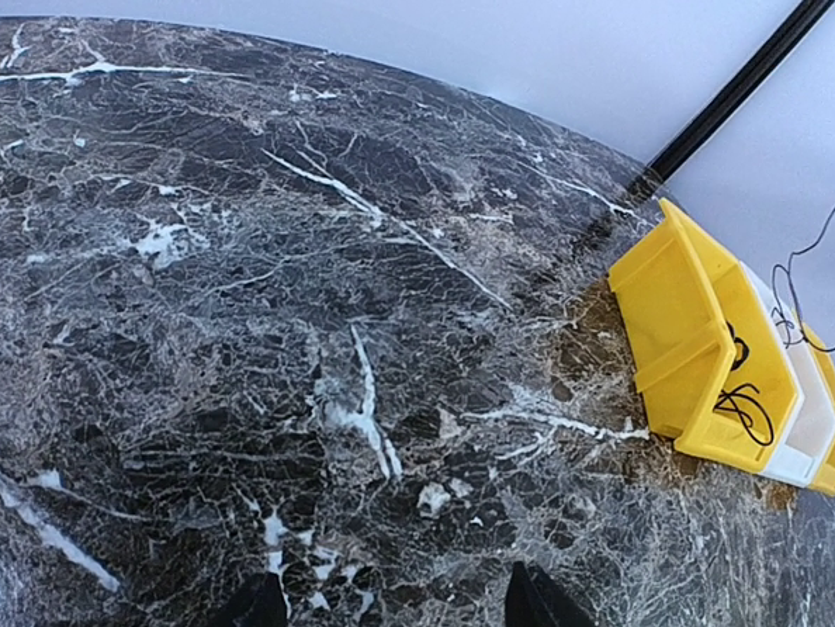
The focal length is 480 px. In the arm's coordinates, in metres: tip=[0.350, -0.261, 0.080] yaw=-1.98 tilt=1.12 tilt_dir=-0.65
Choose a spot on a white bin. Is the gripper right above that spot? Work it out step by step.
White bin: at (799, 456)
Spot straight below the gripper: (304, 613)
Offset right in the image: about 0.392 m
Offset up in the image: about 0.085 m
Image right, in the arm's axes = (cos(yaw), sin(yaw)) = (cos(-1.98), sin(-1.98)) = (-0.398, -0.917)
Image up, in the arm's axes = (-sin(yaw), cos(yaw)) = (0.917, -0.398)
Move = offset right * image right + offset up * image up = 0.392 * (-0.398, -0.917) + 0.085 * (0.917, -0.398) = (-0.078, -0.393) m
New position = tip + move = (0.350, -0.261) + (-0.078, -0.393) = (0.272, -0.654) m
Distance to move = sqrt((-0.078)^2 + (-0.393)^2) = 0.401 m
Lined up (within 0.02 m)? 0.401 >= 0.02, so no
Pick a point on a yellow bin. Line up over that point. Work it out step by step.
Yellow bin: at (681, 287)
Spot straight below the gripper: (304, 613)
Offset right in the image: about 0.217 m
Offset up in the image: about 0.183 m
Image right, in the arm's axes = (cos(yaw), sin(yaw)) = (cos(-1.98), sin(-1.98)) = (-0.398, -0.917)
Image up, in the arm's axes = (-sin(yaw), cos(yaw)) = (0.917, -0.398)
Move = offset right * image right + offset up * image up = 0.217 * (-0.398, -0.917) + 0.183 * (0.917, -0.398) = (0.081, -0.272) m
New position = tip + move = (0.350, -0.261) + (0.081, -0.272) = (0.431, -0.533) m
Distance to move = sqrt(0.081^2 + (-0.272)^2) = 0.284 m
Lined up before the move (within 0.02 m)? 0.284 >= 0.02, so no
